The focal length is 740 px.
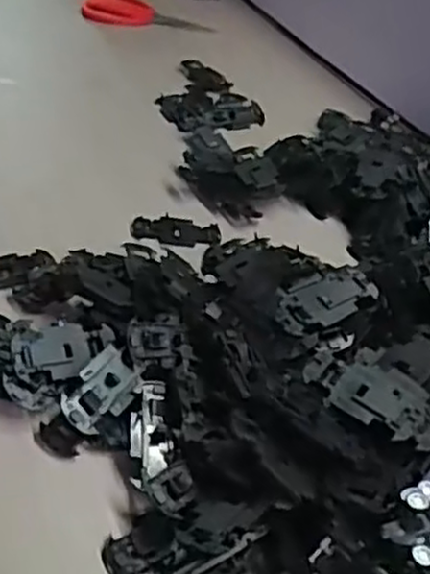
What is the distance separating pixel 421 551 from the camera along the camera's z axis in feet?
1.12

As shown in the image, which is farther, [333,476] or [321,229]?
[321,229]

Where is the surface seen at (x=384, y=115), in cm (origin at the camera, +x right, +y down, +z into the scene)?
(17.0, -17.3, 75.0)

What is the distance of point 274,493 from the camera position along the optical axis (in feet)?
1.14

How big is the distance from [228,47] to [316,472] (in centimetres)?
58.9

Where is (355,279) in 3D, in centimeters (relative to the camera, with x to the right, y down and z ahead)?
(8.4, -0.5, 45.0)

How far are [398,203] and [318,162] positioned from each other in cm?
8.1

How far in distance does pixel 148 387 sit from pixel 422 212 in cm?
28.2

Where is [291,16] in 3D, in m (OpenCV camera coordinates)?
(0.116, -0.412, 1.118)

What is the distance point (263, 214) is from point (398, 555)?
29.4cm

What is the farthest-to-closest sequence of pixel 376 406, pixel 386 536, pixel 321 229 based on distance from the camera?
pixel 321 229, pixel 376 406, pixel 386 536

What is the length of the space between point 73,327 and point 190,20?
0.58 metres

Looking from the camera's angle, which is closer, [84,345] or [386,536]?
[386,536]

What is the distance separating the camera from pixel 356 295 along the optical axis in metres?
0.45

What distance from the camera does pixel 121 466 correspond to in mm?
381

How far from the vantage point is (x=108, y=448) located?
38.6 centimetres

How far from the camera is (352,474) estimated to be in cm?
36.6

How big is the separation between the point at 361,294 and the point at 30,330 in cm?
19.6

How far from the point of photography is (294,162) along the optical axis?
604 millimetres

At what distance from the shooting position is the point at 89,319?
16.93 inches

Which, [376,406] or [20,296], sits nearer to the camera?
[376,406]

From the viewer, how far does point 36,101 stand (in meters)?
0.69

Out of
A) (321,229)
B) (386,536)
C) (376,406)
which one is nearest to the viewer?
(386,536)
